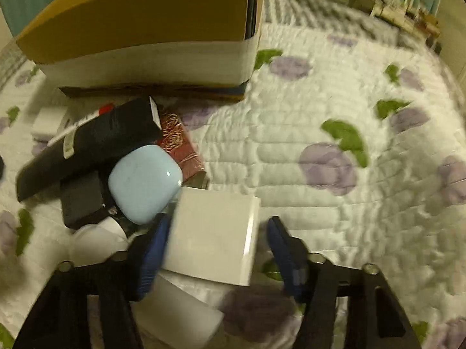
How far are the white square box at column 212, row 234 and the white bottle at column 180, row 314 from each other? -> roughly 1.8 inches
Do you know how wide the white square box at column 212, row 234 is? -> About 1.8 inches.
I need the actual distance from the small black block at column 80, row 199 to the cardboard box at column 142, row 31, not the on-screen one. -> Just about 4.6 inches.
